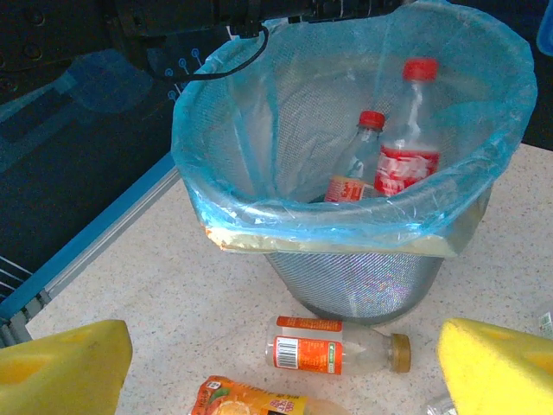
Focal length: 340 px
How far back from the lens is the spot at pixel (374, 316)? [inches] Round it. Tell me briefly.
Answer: The depth of the spot at pixel (374, 316) is 15 inches.
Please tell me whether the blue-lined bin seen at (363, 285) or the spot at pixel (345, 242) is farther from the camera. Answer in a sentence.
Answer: Depth comparison of the blue-lined bin seen at (363, 285) and the spot at pixel (345, 242): the farther is the blue-lined bin seen at (363, 285).
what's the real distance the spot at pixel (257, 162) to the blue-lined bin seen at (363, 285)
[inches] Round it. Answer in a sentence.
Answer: The straight-line distance between the spot at pixel (257, 162) and the blue-lined bin seen at (363, 285) is 7 inches.
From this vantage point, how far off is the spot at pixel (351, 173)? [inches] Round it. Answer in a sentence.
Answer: The spot at pixel (351, 173) is at a depth of 16 inches.
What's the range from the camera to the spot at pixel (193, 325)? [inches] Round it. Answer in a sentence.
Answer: From the lens, the spot at pixel (193, 325) is about 19 inches away.
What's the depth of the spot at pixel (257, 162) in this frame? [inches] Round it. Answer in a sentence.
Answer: The distance between the lens and the spot at pixel (257, 162) is 16 inches.
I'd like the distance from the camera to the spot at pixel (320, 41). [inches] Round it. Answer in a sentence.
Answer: From the viewpoint of this photo, the spot at pixel (320, 41) is 14 inches away.
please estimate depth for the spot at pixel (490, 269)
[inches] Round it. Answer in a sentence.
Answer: The picture puts the spot at pixel (490, 269) at a depth of 17 inches.
